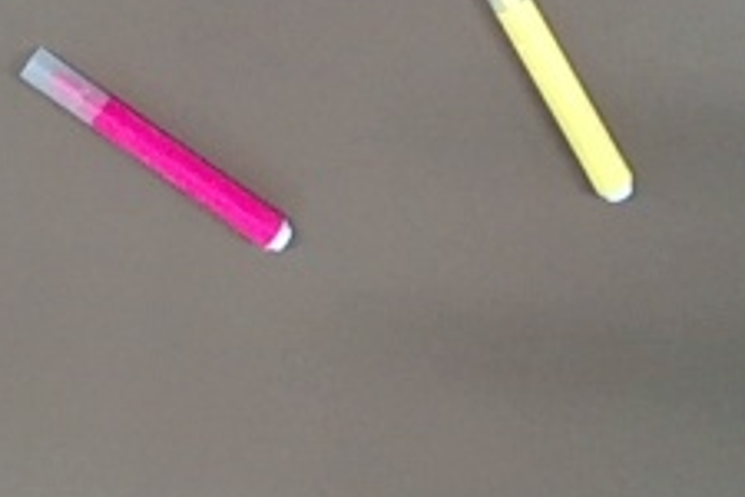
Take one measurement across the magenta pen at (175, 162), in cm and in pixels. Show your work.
True size ≈ 13.2 cm
Opposite edges: (28, 60), (286, 240)
Size in the image = √((286 - 28)² + (240 - 60)²) = 315 px
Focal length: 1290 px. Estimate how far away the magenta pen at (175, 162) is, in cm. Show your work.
Distance = focal length × true size / size in the image = 1290 × 13.2 / 315 = 54.1 cm
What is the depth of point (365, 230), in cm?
56.1
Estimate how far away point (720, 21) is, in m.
0.528
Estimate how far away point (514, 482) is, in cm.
60.3
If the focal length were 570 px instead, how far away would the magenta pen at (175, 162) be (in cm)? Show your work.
Distance = focal length × true size / size in the image = 570 × 13.2 / 315 = 23.9 cm
